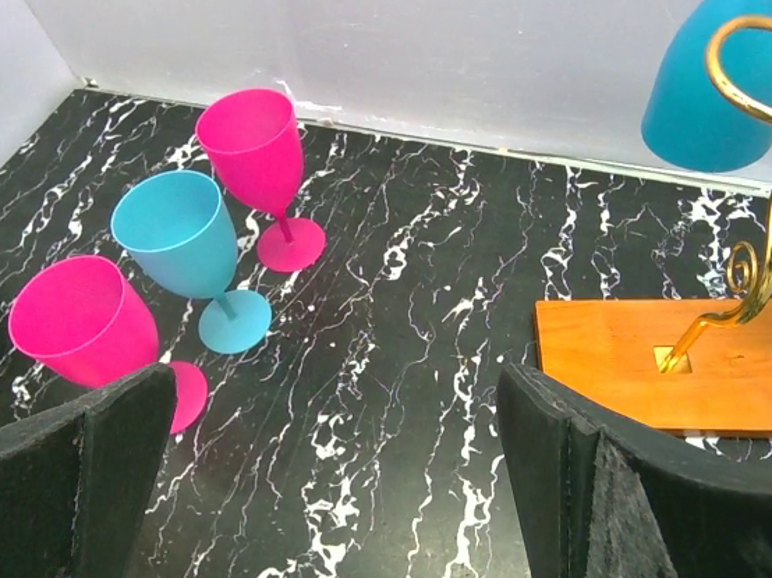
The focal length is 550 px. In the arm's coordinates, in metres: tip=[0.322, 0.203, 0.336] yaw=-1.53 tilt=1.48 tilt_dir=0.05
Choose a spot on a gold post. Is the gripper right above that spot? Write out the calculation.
Gold post: at (755, 284)
Spot straight below the gripper: (413, 569)
Error right in the picture ≈ 0.224 m
Error up in the picture ≈ 0.121 m
Picture right, in the arm's axes = (cos(yaw), sin(yaw)) = (cos(-1.53), sin(-1.53)) = (0.041, -0.999)
Picture up, in the arm's axes = (-sin(yaw), cos(yaw)) = (0.999, 0.041)
Move = error right · picture right + error up · picture up = 0.224 · (0.041, -0.999) + 0.121 · (0.999, 0.041) = (0.130, -0.219) m
New position = tip + move = (0.322, 0.203) + (0.130, -0.219) = (0.452, -0.016) m
Length of the move = √(0.130² + (-0.219)²) = 0.255 m
Lined up (within 0.02 m)? 0.255 ≥ 0.02, so no
